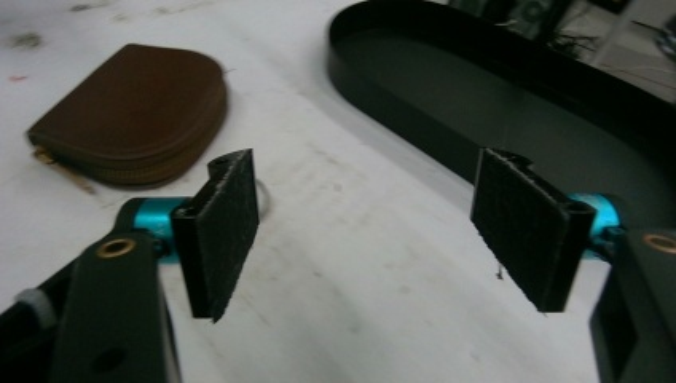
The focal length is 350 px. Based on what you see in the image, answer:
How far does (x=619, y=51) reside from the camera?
1506mm

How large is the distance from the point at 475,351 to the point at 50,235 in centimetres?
21.6

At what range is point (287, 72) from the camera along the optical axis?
0.285 meters

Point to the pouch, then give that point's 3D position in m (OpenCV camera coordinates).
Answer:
[131, 112], at (-0.119, -0.045, 0.199)

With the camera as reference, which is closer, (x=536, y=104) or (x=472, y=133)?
(x=472, y=133)

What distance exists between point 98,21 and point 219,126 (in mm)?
196

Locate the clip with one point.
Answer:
(262,195)

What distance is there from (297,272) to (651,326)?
0.140m

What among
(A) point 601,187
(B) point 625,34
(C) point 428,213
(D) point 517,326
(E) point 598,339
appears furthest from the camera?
(B) point 625,34

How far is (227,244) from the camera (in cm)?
8.5

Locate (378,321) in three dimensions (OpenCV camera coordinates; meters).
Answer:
(0.019, 0.061, 0.162)

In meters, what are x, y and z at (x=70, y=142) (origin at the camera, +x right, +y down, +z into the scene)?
(-0.142, -0.026, 0.183)

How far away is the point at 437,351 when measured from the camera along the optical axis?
0.508 feet

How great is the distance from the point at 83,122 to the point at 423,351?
214 mm

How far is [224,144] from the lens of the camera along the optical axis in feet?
0.744

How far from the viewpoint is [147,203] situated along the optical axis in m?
0.083

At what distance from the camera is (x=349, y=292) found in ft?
0.556

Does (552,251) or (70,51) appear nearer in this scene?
(552,251)

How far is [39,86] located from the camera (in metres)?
0.249
